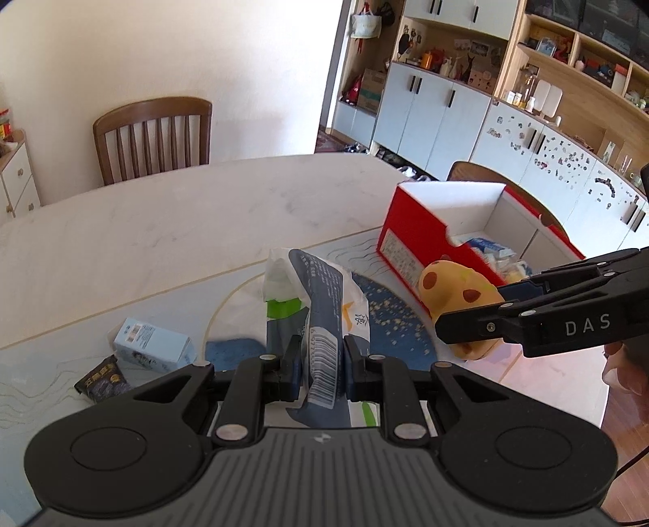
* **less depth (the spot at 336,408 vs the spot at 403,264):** spot at 336,408
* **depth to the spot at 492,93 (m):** 1.634
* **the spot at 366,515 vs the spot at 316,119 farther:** spot at 316,119
